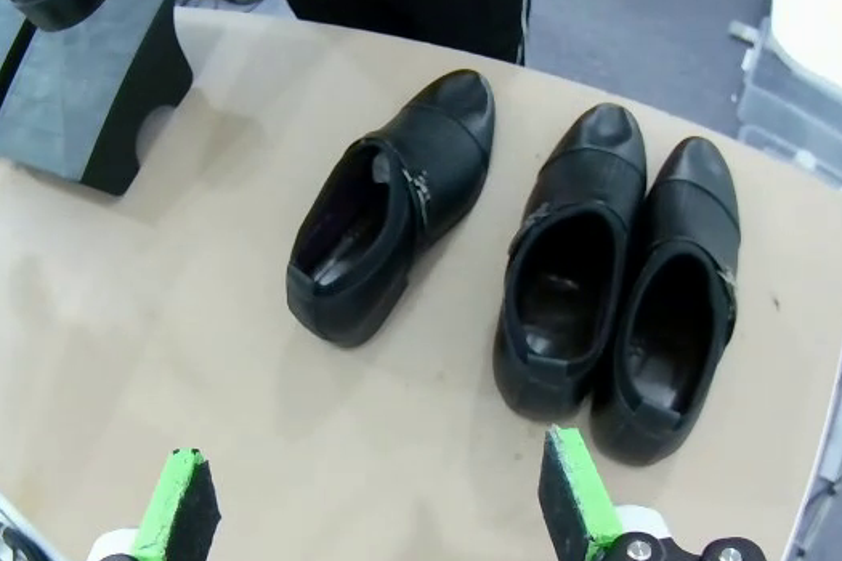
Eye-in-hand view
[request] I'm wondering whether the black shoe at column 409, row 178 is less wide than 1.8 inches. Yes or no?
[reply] No
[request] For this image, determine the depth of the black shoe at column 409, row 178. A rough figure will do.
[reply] Around 40 centimetres
